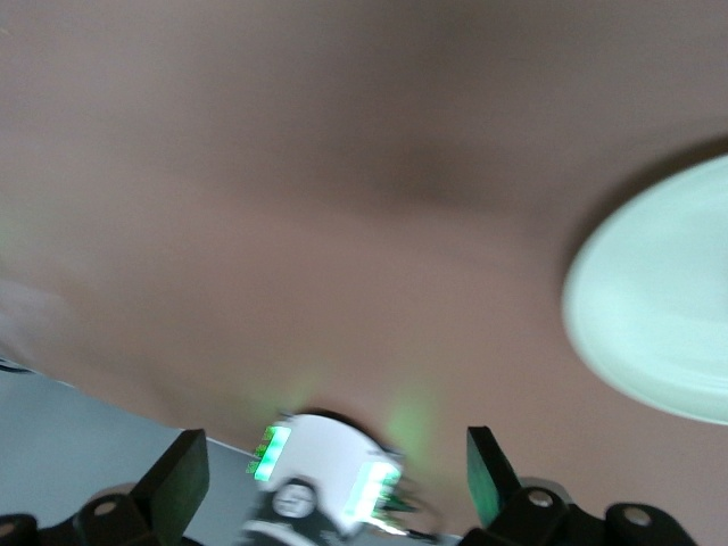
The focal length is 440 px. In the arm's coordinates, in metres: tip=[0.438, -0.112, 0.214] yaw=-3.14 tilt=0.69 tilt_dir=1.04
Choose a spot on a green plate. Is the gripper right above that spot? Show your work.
Green plate: at (661, 307)
Going straight down, the gripper lands at: (462, 182)
Gap right in the picture ≈ 0.153 m
Gap up in the picture ≈ -0.066 m
Picture right, in the arm's axes = (cos(yaw), sin(yaw)) = (cos(-3.14), sin(-3.14)) = (-1.000, -0.002)
Picture up, in the arm's axes = (-sin(yaw), cos(yaw)) = (0.002, -1.000)
Move = gap right × picture right + gap up × picture up = 0.153 × (-1.000, -0.002) + (-0.066) × (0.002, -1.000) = (-0.153, 0.066) m
Target = tip + move = (0.438, -0.112) + (-0.153, 0.066) = (0.285, -0.046) m
Length of the move = √((-0.153)² + 0.066²) = 0.167 m
Lined up (within 0.02 m)? 0.167 ≥ 0.02, so no
